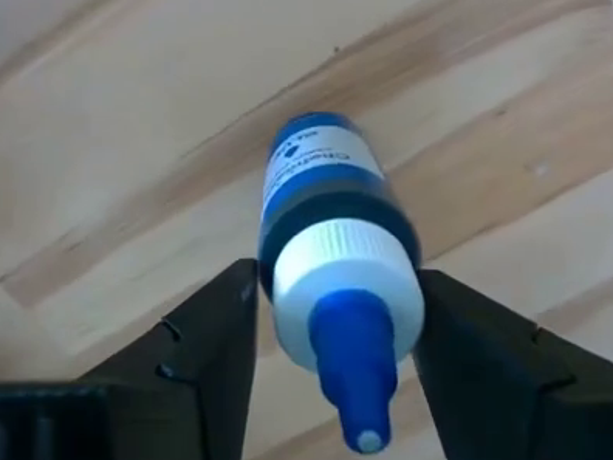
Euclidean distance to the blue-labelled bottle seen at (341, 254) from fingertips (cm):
2.8
